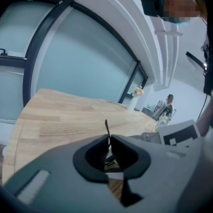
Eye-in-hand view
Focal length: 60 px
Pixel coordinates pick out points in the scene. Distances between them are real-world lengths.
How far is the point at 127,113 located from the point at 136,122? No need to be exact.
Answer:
Roughly 15 centimeters
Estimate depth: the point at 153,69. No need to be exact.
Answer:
Roughly 137 centimeters
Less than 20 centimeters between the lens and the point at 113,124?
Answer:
No
